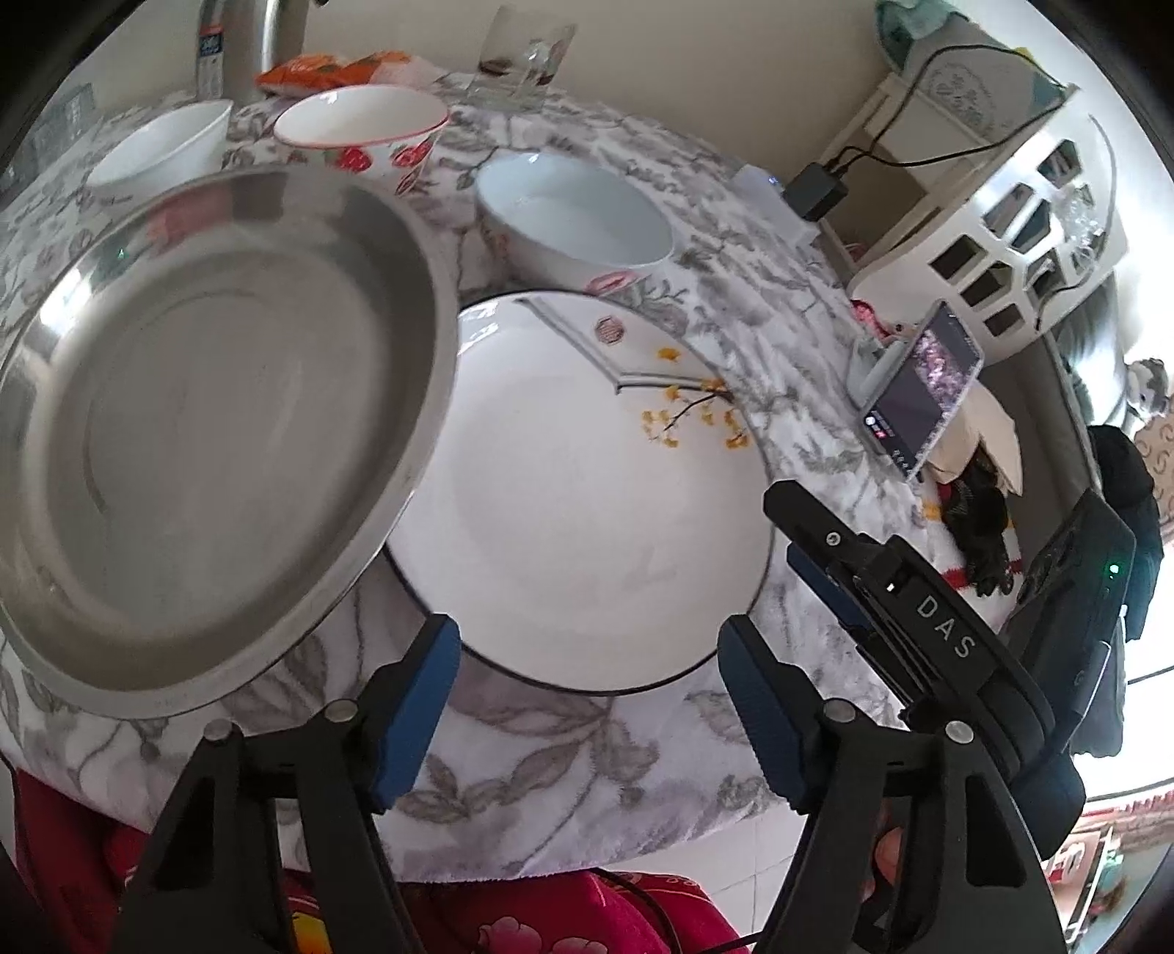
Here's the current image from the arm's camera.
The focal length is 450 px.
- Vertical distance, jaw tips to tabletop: 51 millimeters
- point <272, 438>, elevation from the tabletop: 22 millimeters
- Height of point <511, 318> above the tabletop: 20 millimeters
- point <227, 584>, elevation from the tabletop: 24 millimeters
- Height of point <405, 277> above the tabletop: 53 millimeters
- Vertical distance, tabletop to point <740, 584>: 21 millimeters
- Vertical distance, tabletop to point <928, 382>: 61 millimeters
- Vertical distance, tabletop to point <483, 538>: 0 millimeters
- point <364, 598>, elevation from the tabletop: 0 millimeters
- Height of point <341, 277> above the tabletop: 34 millimeters
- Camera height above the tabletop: 177 millimeters
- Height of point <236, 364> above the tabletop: 25 millimeters
